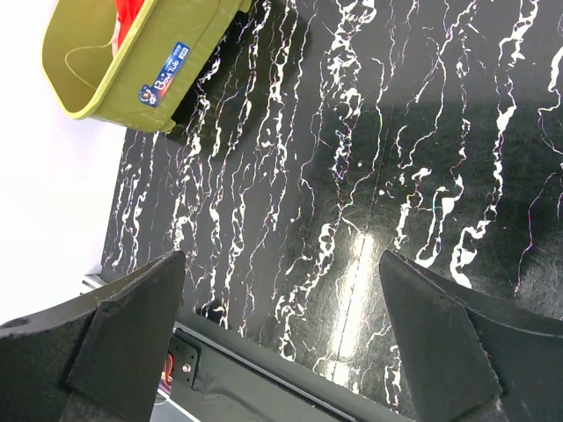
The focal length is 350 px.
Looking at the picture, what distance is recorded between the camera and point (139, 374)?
0.342 ft

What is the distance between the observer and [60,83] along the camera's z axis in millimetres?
620

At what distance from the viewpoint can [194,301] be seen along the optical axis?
60.0 centimetres

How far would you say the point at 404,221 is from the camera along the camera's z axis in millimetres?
421

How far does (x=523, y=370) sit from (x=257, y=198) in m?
0.495

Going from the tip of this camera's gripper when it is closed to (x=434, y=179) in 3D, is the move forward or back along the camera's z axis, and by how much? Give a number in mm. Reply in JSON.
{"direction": "forward", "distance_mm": 257}

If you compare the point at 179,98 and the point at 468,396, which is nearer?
the point at 468,396

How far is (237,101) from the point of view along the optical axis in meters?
0.589

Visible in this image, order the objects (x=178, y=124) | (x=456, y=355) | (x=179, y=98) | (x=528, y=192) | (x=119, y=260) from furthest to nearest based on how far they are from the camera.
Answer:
(x=119, y=260) > (x=178, y=124) > (x=179, y=98) > (x=528, y=192) > (x=456, y=355)

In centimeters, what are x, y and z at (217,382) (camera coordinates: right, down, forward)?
(-10.9, 27.1, 55.2)

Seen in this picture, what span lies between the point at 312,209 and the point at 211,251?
0.205 m

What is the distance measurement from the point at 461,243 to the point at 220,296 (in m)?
0.371

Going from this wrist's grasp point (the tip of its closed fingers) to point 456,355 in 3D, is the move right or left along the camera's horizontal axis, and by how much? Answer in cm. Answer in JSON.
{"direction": "right", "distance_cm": 4.5}

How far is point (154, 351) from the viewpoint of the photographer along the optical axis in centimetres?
11.6

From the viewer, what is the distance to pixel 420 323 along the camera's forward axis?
4.21 inches

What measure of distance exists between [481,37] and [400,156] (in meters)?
0.159

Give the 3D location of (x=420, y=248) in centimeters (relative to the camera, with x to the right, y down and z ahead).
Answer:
(16.0, 4.0, 40.8)

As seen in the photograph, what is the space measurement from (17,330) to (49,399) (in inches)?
0.60

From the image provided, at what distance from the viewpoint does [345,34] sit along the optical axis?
488mm

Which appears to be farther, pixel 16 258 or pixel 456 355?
pixel 16 258

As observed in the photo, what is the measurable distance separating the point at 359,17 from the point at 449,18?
0.400 ft

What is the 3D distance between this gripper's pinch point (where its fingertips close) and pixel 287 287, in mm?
363

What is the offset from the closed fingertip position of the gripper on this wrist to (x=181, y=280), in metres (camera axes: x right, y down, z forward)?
(-0.043, 0.009, -0.002)

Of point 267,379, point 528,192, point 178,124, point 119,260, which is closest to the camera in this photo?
point 528,192

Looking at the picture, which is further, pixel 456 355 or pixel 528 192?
pixel 528 192

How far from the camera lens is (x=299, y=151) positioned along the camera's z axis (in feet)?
1.677

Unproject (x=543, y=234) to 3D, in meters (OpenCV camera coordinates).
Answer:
(0.261, 0.020, 0.345)
